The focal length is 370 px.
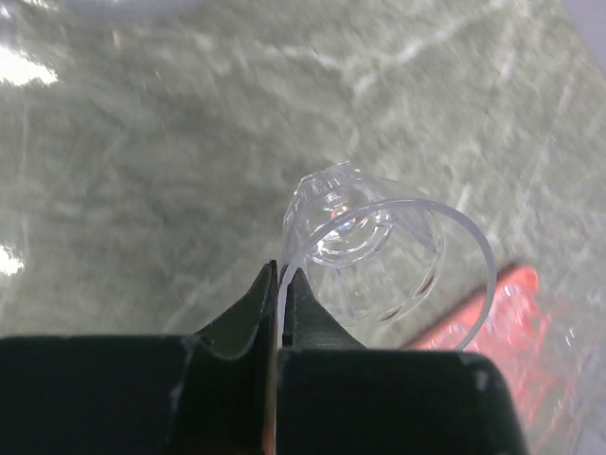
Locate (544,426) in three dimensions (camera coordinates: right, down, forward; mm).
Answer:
(381, 307, 574)

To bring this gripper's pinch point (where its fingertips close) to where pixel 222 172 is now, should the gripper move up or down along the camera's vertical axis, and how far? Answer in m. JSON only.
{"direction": "up", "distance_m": 0.049}

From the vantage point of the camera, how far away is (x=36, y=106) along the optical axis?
0.502 feet

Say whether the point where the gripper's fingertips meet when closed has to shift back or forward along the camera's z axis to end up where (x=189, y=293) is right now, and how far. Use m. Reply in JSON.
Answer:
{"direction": "forward", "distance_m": 0.062}

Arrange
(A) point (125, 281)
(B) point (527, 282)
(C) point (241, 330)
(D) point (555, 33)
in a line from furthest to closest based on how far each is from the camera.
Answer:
1. (B) point (527, 282)
2. (D) point (555, 33)
3. (A) point (125, 281)
4. (C) point (241, 330)

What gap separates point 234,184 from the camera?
0.206m

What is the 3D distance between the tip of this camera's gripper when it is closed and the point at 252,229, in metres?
0.077

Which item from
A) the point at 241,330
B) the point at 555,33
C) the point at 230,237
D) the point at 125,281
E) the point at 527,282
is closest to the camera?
the point at 241,330

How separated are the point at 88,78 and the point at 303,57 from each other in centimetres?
10.9

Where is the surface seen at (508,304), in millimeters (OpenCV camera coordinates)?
(223, 80, 395)

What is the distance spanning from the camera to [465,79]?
0.896ft

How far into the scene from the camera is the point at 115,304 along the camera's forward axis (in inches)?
7.56

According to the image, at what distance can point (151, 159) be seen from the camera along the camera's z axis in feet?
0.595

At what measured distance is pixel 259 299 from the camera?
105 mm

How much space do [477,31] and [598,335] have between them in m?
0.560

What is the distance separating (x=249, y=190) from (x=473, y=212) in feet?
0.701

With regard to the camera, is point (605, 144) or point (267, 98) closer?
point (267, 98)

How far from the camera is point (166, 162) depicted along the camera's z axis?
0.185 m

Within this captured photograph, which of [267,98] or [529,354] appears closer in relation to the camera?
[267,98]

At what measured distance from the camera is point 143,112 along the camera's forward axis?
174 millimetres

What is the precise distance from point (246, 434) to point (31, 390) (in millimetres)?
44

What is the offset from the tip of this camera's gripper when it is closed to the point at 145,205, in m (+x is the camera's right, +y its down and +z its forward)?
(-0.073, -0.030, 0.037)

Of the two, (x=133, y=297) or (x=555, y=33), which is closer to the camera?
(x=133, y=297)

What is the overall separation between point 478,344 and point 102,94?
0.399 meters

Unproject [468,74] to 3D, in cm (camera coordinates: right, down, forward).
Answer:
(12.4, -11.6, 27.3)

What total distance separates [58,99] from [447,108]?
9.59 inches

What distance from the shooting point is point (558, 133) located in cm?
35.7
